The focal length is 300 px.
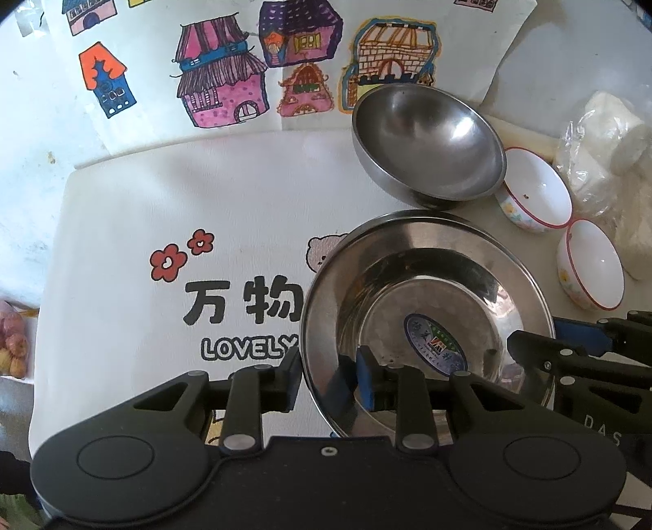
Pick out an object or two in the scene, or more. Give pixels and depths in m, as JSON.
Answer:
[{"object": "steel plate", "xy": [427, 285], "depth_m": 0.184}, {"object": "steel bowl", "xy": [427, 142], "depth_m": 0.224}]

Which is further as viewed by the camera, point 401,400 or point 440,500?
point 401,400

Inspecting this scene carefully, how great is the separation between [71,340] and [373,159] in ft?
0.896

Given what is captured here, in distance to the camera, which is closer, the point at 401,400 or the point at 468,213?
the point at 401,400

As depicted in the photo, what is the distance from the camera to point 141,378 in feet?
0.583

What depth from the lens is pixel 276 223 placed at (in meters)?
0.225

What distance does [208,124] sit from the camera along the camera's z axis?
0.242 meters

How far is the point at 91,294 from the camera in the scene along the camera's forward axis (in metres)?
0.195

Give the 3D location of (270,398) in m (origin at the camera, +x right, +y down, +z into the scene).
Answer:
(-0.019, 0.039, 0.095)

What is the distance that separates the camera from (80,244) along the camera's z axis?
208 millimetres

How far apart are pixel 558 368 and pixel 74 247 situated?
1.190 feet

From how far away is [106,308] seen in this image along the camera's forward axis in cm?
19.2

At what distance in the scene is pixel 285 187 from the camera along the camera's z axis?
237 mm

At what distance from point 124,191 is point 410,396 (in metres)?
0.285

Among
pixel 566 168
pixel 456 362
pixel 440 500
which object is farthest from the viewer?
pixel 566 168

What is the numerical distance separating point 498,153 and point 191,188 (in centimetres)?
25.8

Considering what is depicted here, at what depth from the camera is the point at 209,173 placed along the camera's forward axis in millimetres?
238

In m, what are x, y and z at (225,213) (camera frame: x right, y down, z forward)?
(-0.082, -0.052, 0.226)
